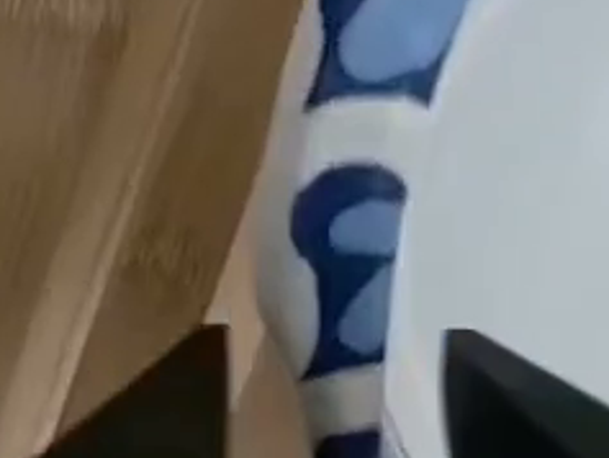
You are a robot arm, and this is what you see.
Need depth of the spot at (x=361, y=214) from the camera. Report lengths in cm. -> That's 8.2 centimetres.
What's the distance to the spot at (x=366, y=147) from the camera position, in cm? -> Looks like 8.2 centimetres.
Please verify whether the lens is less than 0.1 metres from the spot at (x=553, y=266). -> No.
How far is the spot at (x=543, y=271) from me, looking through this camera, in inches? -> It's 5.6 inches away.
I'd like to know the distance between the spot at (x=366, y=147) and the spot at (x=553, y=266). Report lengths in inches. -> It comes to 2.9 inches.
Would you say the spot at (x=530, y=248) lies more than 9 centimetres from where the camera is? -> Yes.
